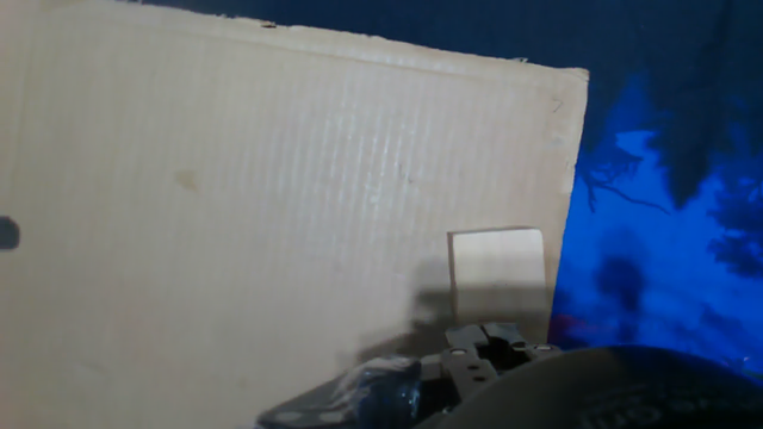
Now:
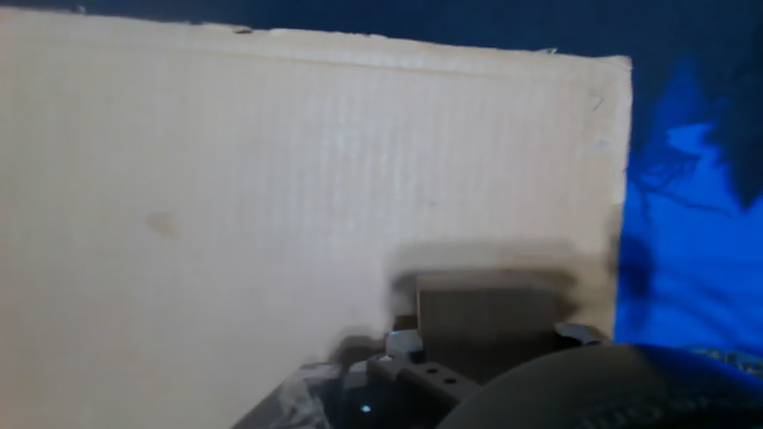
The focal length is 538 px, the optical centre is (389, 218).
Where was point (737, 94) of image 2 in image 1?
[680, 108]
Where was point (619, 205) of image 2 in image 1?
[567, 195]
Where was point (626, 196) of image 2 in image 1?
[573, 187]
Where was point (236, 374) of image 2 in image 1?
[239, 308]
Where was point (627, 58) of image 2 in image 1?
[586, 71]
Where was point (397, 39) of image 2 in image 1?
[395, 41]
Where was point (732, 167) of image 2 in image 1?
[671, 170]
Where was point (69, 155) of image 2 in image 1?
[119, 117]
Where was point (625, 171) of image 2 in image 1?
[575, 165]
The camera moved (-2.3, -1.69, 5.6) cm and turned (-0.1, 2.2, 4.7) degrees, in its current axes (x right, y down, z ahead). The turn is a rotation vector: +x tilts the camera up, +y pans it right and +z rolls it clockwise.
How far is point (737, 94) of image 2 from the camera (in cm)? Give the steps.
Same point in image 1: (680, 108)
Lens distortion: small
Corrected for the turn = (680, 108) rotated by (0.1, -2.2, -4.7) degrees = (644, 87)
Parallax in x = 644 − 737 = -93 px
Pixels from centre = 644 − 389 = 255 px
Depth = (focal length × move right − pixels from centre × move ahead) / parallax = (538 × (-2.3) − 255 × 5.6) / (-93) = (-1237.4 − 1428) / (-93) = -2665.4 / (-93) = 28.7 cm
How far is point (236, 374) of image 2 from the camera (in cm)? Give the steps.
Same point in image 1: (239, 308)
Lens distortion: small
Corrected for the turn = (239, 308) rotated by (0.1, -2.2, -4.7) degrees = (225, 321)
Parallax in y = 321 − 374 = -53 px
Pixels from centre = 321 − 218 = 103 px
Depth = (focal length × move down − pixels from centre × move ahead) / parallax = (538 × (-1.69) − 103 × 5.6) / (-53) = (-909.22 − 576.8) / (-53) = -1486.02 / (-53) = 28.0 cm
